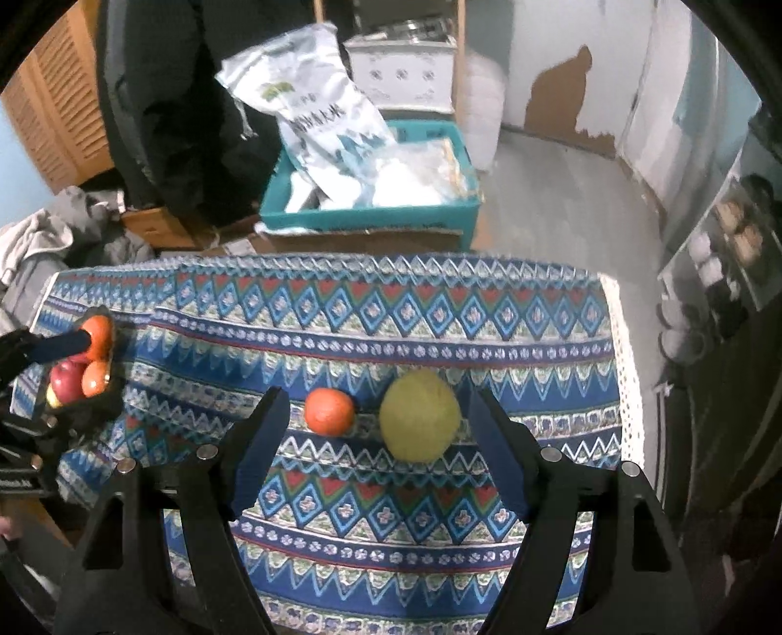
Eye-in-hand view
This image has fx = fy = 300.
I'm curious how wide the orange at [327, 406] is.
A. 7.6 centimetres
B. 4.4 centimetres
Answer: B. 4.4 centimetres
What's the distance from my viewpoint to the orange at [327, 406]?
A. 6.0 centimetres
B. 24.7 centimetres
C. 12.1 centimetres
Answer: B. 24.7 centimetres
